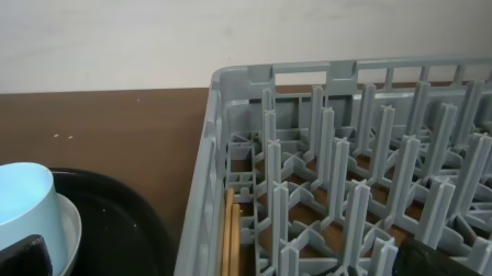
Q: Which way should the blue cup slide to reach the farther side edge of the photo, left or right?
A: right
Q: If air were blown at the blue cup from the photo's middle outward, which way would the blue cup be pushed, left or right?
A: left
